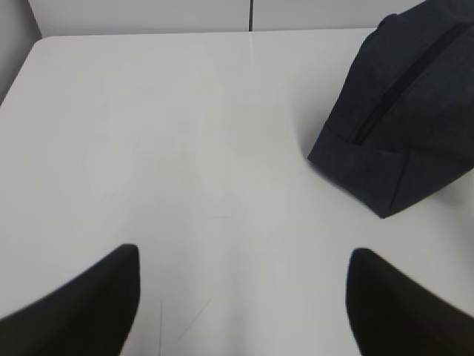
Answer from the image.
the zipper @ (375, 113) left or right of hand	Right
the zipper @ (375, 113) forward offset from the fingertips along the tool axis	221 mm
